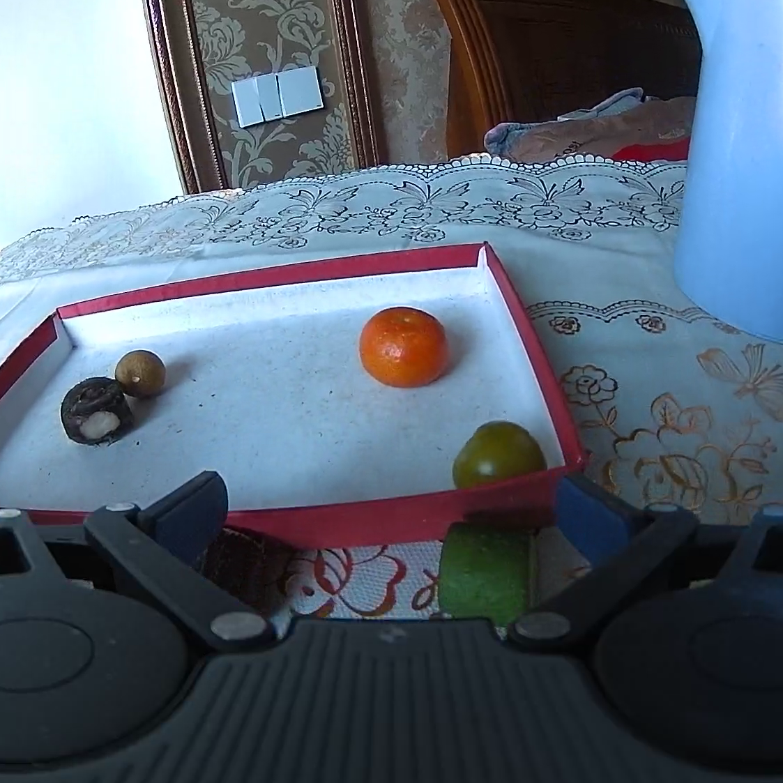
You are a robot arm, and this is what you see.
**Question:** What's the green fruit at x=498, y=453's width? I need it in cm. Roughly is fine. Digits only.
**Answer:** 3

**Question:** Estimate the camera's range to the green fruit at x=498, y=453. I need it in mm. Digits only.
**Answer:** 177

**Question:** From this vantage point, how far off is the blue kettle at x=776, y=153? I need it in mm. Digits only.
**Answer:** 215

